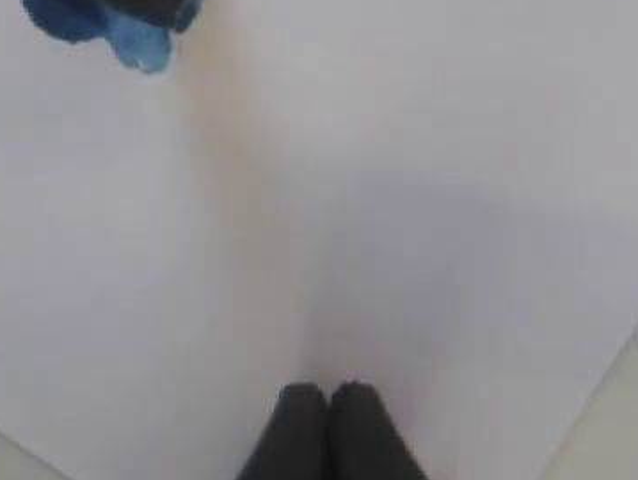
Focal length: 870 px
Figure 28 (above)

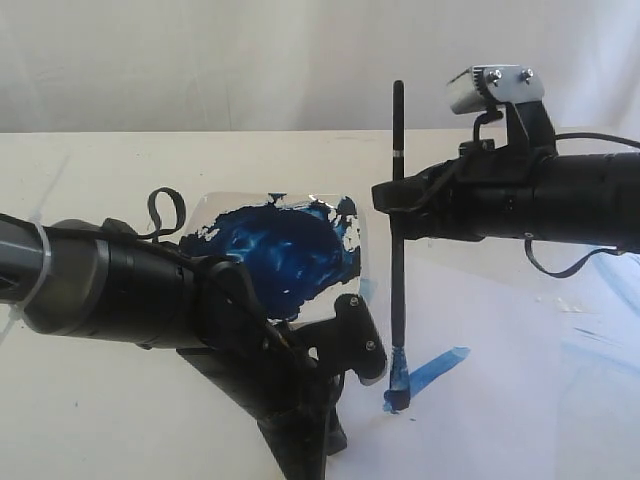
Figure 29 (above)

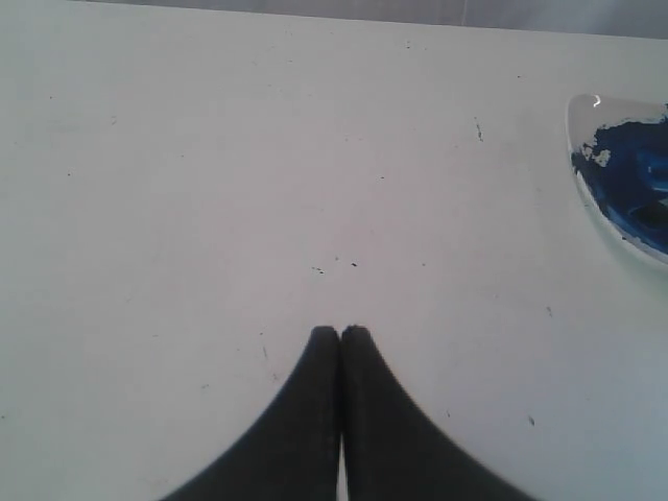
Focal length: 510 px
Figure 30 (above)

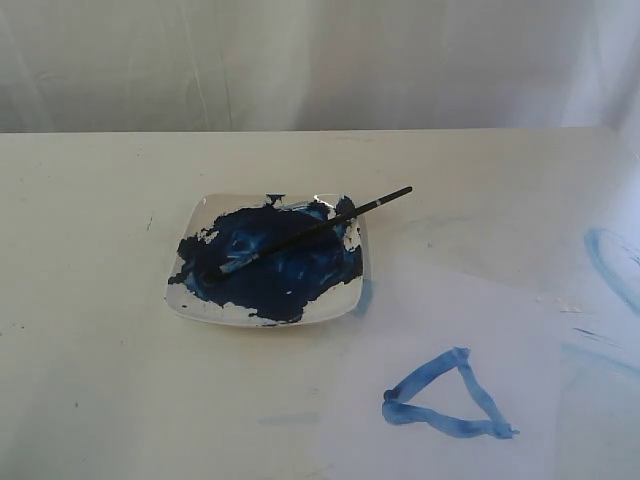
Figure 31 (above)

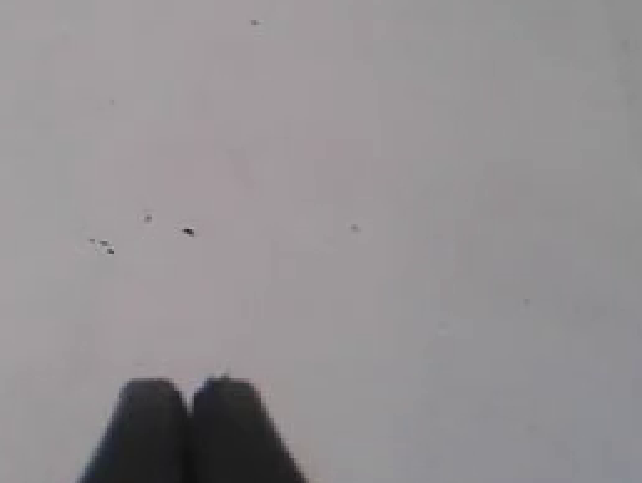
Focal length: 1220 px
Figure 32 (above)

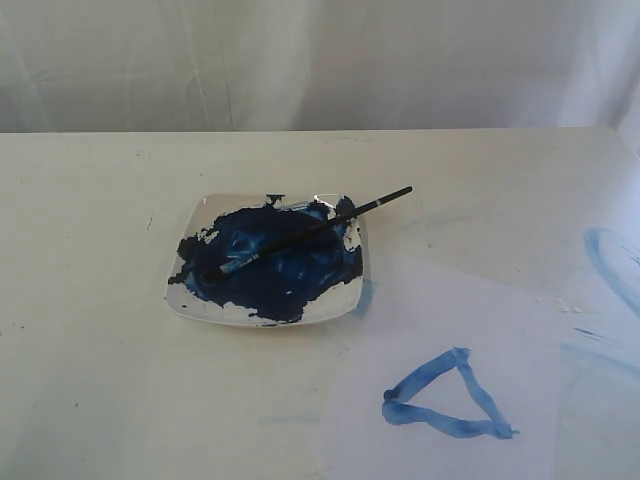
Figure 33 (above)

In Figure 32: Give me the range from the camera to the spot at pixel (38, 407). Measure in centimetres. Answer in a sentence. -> The camera sees the spot at pixel (38, 407) at a depth of 27.5 cm.
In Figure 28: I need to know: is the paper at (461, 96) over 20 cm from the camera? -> No.
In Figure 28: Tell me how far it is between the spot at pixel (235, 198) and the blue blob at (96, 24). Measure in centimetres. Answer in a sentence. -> The Euclidean distance from the spot at pixel (235, 198) to the blue blob at (96, 24) measures 3.3 cm.
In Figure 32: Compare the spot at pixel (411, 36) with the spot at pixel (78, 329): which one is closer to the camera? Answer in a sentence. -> Between the spot at pixel (411, 36) and the spot at pixel (78, 329), the one more in the foreground is the spot at pixel (78, 329).
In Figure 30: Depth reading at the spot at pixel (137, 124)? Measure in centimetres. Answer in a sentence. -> The photo places the spot at pixel (137, 124) at a depth of 43.3 cm.
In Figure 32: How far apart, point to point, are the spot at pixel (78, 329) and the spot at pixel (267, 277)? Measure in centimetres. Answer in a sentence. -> A string stretched from the spot at pixel (78, 329) to the spot at pixel (267, 277) would measure 5.0 cm.
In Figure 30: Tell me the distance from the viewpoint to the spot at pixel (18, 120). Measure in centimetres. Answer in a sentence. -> Along the camera's viewing axis, the spot at pixel (18, 120) is 43.3 cm out.
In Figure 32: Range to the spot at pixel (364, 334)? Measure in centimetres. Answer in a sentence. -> Seen from the camera, the spot at pixel (364, 334) lies at a depth of 30.4 cm.
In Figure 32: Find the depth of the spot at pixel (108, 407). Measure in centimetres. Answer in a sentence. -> The spot at pixel (108, 407) appears at a camera distance of 27.8 cm.
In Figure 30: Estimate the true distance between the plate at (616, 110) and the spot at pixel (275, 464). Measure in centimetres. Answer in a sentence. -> The segment joining the plate at (616, 110) and the spot at pixel (275, 464) has a length of 48.1 cm.
